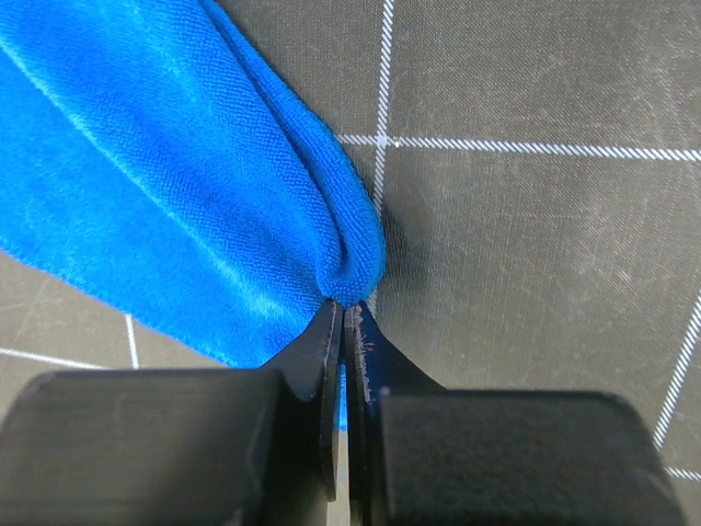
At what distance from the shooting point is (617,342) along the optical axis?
0.464 feet

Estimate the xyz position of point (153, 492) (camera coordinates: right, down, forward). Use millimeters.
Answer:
(-13, 16, 29)

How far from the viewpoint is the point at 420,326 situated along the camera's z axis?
156mm

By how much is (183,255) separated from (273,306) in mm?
42

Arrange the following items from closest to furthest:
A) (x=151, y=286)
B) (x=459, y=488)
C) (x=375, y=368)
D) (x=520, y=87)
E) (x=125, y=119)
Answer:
(x=459, y=488)
(x=375, y=368)
(x=520, y=87)
(x=125, y=119)
(x=151, y=286)

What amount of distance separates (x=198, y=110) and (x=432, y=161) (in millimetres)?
80

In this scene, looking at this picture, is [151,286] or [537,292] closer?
[537,292]

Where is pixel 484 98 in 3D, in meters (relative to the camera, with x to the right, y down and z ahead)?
(0.040, -0.050, 0.129)

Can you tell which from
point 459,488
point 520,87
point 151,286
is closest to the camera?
point 459,488

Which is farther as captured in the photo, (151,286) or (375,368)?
(151,286)

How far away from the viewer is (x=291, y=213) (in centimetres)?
14.7

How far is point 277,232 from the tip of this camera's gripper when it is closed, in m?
0.037

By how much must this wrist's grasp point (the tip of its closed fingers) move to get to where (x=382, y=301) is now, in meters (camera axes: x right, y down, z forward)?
(0.014, -0.004, 0.007)

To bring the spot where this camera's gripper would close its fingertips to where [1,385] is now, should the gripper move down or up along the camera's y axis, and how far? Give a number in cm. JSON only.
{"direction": "down", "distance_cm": 4.6}

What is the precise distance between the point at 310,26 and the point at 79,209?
0.378ft

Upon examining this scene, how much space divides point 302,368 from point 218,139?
0.311ft

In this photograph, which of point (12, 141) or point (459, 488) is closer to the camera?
point (459, 488)

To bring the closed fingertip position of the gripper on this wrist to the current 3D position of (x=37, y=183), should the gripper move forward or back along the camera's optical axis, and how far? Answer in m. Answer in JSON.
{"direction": "forward", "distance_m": 0.021}

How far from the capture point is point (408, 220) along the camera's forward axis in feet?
0.479

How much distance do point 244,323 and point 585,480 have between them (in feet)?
0.490

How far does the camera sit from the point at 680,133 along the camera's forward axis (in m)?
0.120

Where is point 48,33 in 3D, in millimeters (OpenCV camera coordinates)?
(-104, -79, 146)

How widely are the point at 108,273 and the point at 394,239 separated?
0.387 feet

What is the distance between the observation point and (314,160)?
0.467 ft

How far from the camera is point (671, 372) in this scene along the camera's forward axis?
140mm

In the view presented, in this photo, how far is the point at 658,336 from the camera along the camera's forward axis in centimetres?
13.8

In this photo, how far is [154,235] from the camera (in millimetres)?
166
